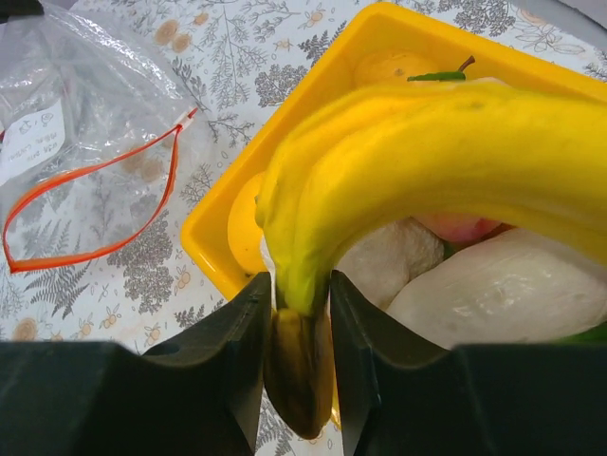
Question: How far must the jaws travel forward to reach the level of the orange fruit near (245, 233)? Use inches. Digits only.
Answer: 3.7

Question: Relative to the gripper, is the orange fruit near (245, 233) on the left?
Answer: yes

